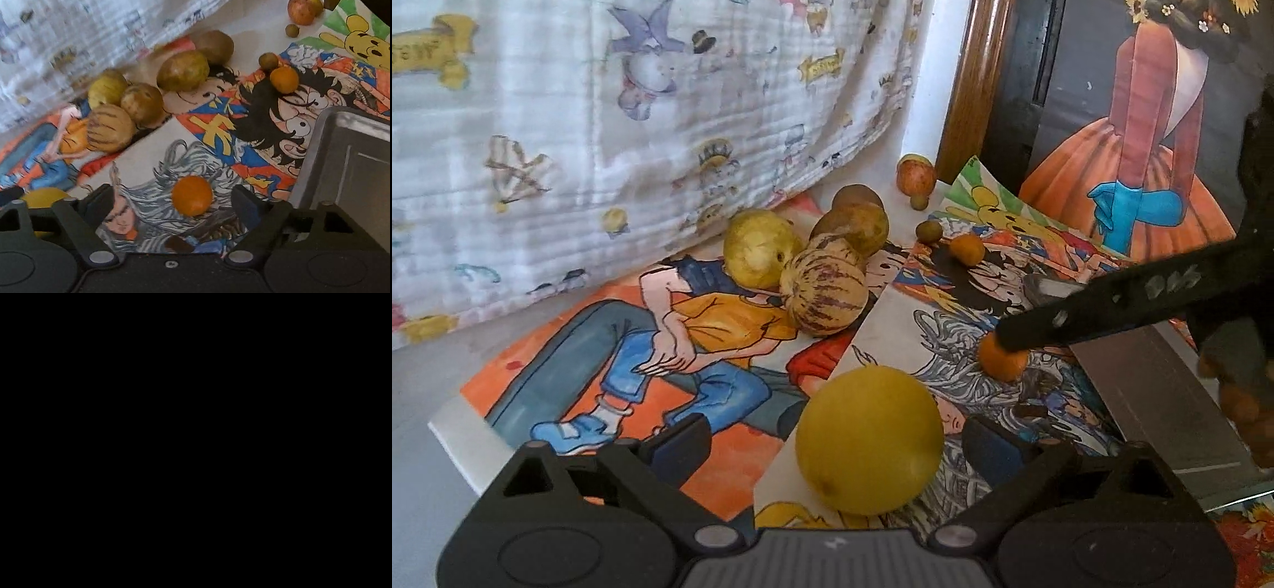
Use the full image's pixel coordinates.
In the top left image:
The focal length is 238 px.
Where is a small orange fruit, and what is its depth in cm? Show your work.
Position in the image: (192, 194)
Endpoints: (172, 200), (212, 192)
Size in pixels = √((212 − 172)² + (200 − 192)²) = 41 px
True size ≈ 3.4 cm
Distance from the camera = focal length × true size / size in pixels = 238 × 3.4 / 41 = 19.7 cm
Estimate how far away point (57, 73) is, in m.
0.27
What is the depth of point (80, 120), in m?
0.32
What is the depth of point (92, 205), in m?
0.10
